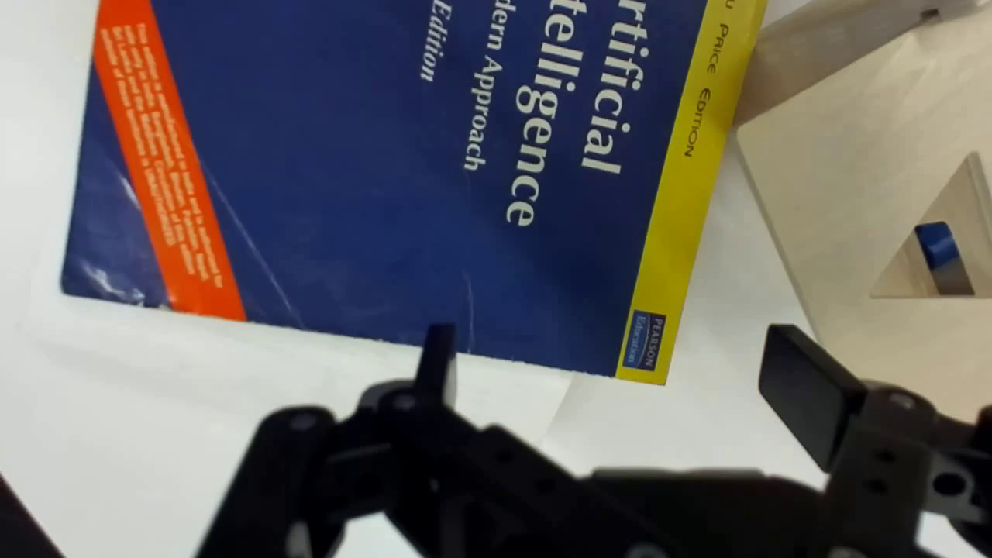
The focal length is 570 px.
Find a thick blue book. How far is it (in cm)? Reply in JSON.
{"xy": [377, 167], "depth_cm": 22.2}
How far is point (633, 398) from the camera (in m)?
0.275
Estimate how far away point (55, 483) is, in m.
0.264
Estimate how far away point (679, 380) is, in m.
0.275
